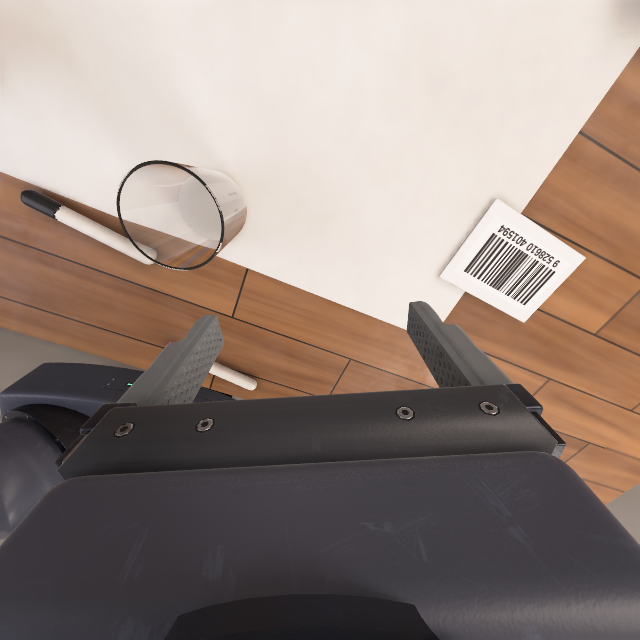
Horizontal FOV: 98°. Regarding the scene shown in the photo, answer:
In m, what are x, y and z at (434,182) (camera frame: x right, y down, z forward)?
(0.115, -0.138, 0.278)

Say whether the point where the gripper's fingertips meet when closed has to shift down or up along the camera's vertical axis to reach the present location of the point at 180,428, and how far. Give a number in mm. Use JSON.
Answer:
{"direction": "down", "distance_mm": 25}

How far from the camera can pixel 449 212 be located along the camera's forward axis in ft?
0.95

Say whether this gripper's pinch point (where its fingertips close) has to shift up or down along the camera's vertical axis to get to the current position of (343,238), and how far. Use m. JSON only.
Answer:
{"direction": "up", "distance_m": 0.091}

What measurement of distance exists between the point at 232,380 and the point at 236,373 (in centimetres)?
1.0

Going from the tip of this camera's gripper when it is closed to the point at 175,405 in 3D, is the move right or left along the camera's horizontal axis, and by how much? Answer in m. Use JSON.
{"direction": "left", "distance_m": 0.037}

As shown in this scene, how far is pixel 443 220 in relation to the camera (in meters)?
0.29

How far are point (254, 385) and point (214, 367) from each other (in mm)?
59

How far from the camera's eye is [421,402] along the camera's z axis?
7.2 cm

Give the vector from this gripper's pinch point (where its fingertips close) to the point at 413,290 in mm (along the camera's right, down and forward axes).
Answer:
(116, -37, 168)

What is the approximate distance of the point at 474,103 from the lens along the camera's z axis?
248 millimetres

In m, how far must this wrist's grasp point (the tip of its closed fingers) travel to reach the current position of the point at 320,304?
0.18

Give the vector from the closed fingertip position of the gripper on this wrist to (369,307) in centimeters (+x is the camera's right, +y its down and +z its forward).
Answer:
(6.5, -1.7, 17.7)

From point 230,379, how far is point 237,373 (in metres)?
0.01

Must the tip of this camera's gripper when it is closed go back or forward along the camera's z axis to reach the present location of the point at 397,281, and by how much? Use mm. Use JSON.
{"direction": "forward", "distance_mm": 162}

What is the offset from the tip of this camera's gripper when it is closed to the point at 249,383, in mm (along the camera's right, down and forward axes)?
(-94, 86, 217)

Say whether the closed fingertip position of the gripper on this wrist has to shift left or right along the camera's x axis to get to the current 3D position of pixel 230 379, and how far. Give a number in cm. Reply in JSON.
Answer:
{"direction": "left", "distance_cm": 11.8}

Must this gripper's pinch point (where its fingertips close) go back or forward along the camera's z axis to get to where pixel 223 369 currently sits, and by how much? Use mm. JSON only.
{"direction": "forward", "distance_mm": 209}

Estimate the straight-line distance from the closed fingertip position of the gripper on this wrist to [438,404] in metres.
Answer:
0.10

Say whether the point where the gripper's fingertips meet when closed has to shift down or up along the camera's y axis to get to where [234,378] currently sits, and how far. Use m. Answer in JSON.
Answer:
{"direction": "down", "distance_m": 0.078}
